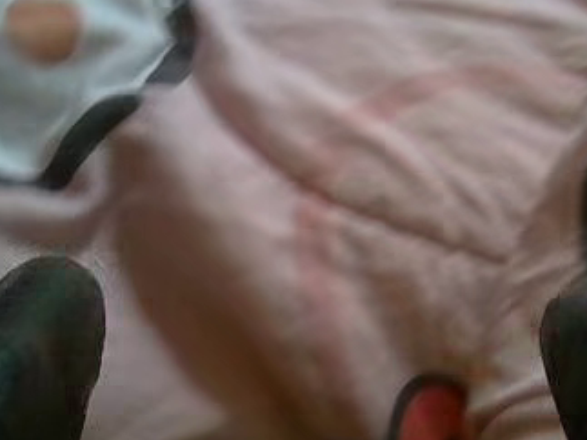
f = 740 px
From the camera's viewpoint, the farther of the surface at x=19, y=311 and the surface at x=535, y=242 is the surface at x=535, y=242.
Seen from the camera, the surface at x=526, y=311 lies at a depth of 0.18 m.
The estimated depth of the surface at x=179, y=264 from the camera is 0.22 m.
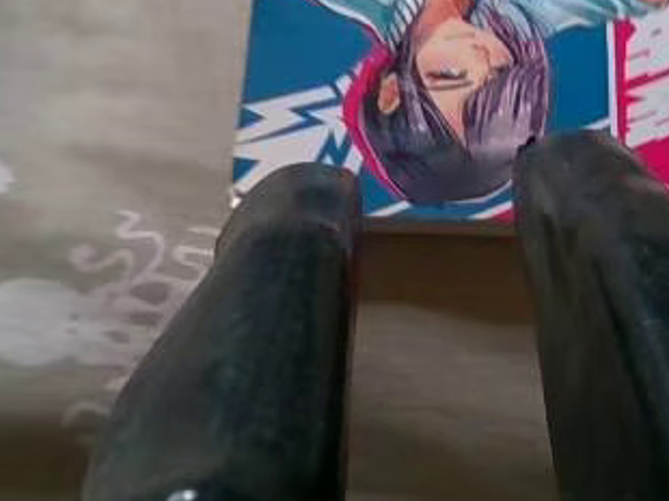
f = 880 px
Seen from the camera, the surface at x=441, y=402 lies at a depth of 0.23 m.
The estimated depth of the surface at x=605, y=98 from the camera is 0.21 m.
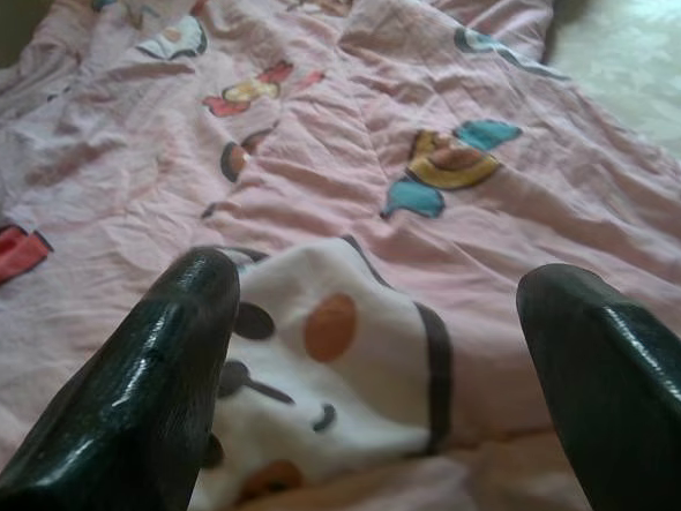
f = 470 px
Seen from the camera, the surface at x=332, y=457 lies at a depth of 0.19 m.
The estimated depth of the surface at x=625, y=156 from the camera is 0.32 m.
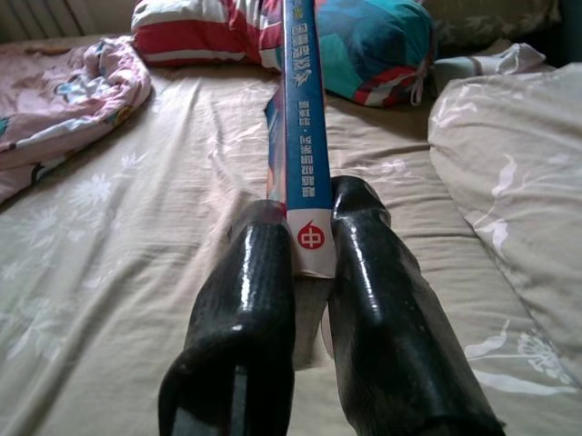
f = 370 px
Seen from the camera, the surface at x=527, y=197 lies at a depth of 0.43 m.
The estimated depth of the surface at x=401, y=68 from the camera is 0.69 m.
